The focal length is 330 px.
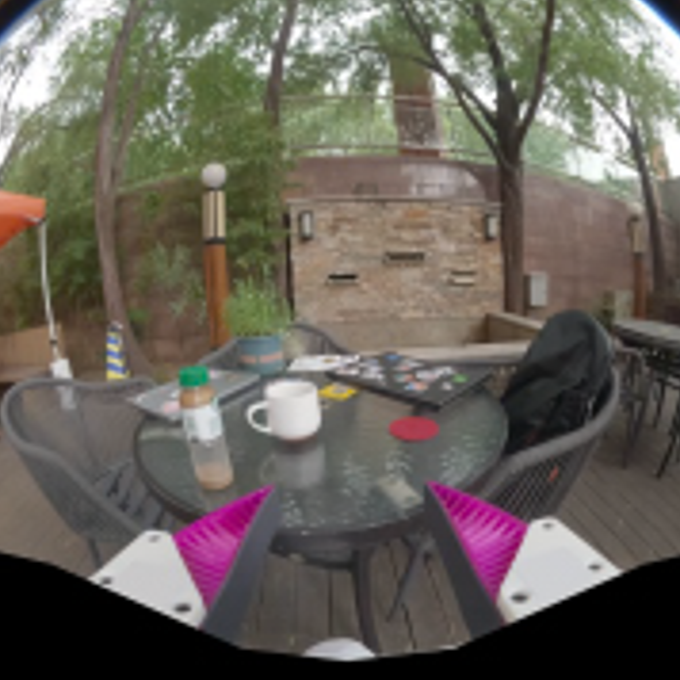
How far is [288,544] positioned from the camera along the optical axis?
0.33 m

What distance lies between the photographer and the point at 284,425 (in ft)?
1.76

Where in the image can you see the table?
(399, 487)

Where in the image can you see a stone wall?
(399, 238)

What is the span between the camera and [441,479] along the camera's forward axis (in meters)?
0.41

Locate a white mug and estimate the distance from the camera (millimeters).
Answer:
(288, 410), 532 millimeters

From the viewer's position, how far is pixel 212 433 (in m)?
0.40

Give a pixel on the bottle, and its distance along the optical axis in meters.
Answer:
(204, 433), 0.392 meters
